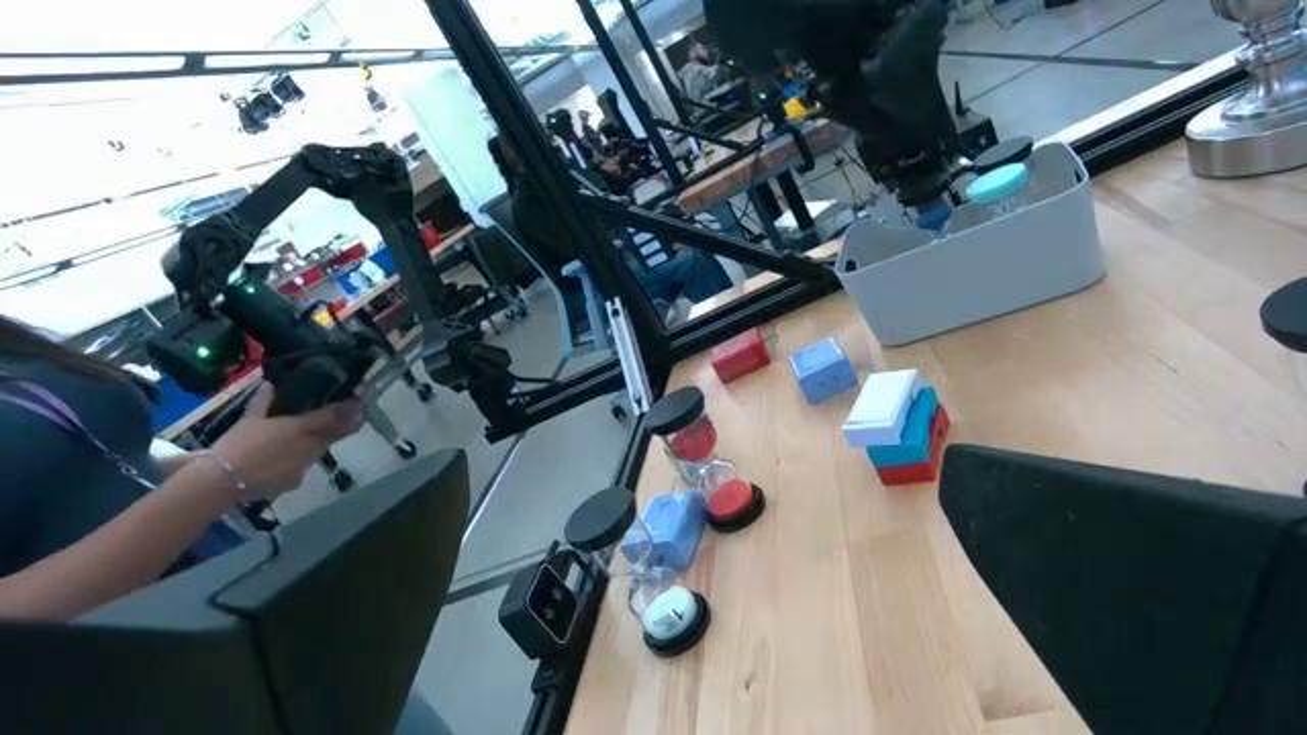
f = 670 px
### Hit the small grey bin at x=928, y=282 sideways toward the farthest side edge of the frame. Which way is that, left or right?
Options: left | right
left

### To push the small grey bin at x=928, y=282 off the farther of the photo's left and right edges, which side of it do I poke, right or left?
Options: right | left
right

